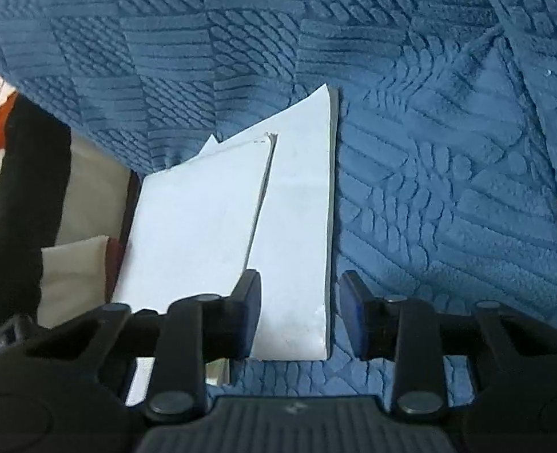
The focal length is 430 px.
What depth does the camera see the spot at (152, 202) at?
about 14.4 in
Find the depth of the spot at (299, 237).
about 8.8 in
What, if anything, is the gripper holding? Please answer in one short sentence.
The gripper does not appear to be holding anything.
At what distance from the camera does the spot at (158, 139) appear?
about 13.7 in
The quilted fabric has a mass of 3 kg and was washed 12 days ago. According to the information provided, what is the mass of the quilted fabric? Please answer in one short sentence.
The quilted fabric has a mass of 3 kg.
As seen in the photo, which lies farther from the camera: the spot at (118, 48) or the spot at (294, 342)?
the spot at (118, 48)
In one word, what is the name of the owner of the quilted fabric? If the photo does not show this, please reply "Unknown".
Unknown
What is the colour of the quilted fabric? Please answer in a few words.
It is blue.
